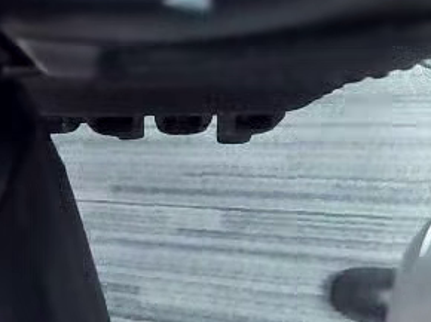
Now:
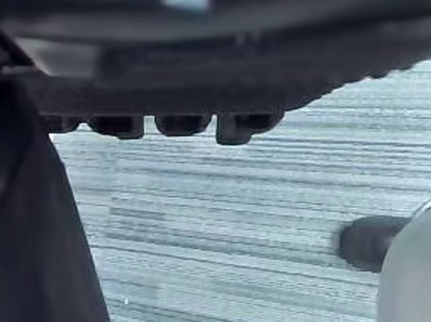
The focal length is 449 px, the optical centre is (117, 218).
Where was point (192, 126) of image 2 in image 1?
on the gripper
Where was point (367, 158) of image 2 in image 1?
[342, 231]
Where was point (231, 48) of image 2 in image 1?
on the gripper
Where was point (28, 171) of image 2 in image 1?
on the gripper
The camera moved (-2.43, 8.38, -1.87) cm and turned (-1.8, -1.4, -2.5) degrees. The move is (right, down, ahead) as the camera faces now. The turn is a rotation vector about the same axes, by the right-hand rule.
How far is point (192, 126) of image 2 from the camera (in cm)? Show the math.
Match in image 1: it moves with the camera, so can't triangulate
Depth by eye ≈ 11.4 cm
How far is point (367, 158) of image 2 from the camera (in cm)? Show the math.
Match in image 1: (342, 231)
Lens distortion: small
With the camera's turn undone = (342, 231) rotated by (1.8, 1.4, 2.5) degrees = (355, 227)
Shift in y = 227 - 158 = 69 px
Pixels from centre = 227 - 218 = 9 px
Depth = (focal length · move down - pixels from centre · move ahead) / shift = (449 · 8.38 - 9 · (-1.87)) / 69 = (3762.62 - (-16.83)) / 69 = 3779.45 / 69 = 54.8 cm
